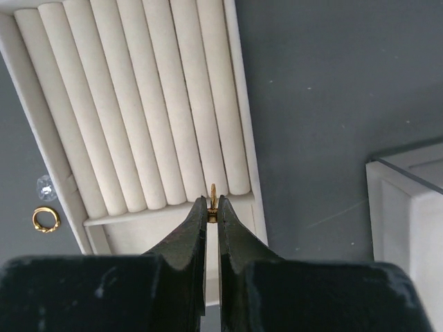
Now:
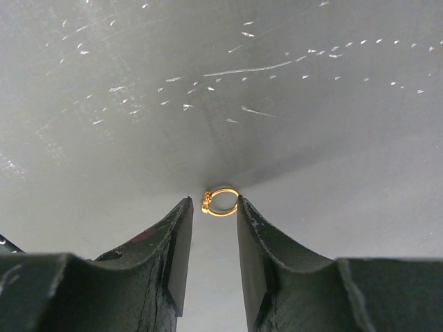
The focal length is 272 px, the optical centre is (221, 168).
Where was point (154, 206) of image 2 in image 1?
out of view
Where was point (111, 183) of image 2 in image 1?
out of view
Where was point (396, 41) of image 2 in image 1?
out of view
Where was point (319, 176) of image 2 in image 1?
out of view
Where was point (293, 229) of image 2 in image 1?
out of view
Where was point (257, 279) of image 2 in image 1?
on the gripper
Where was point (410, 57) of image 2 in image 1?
out of view
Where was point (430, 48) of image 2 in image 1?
out of view
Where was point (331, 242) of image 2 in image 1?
out of view
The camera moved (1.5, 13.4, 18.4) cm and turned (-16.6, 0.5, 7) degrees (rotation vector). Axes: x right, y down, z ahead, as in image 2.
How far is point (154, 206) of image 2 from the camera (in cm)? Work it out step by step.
Match in image 1: out of view, so can't triangulate
Estimated depth ≈ 16.4 cm
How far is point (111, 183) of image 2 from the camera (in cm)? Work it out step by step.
Match in image 1: out of view, so can't triangulate
Estimated depth ≈ 15.1 cm
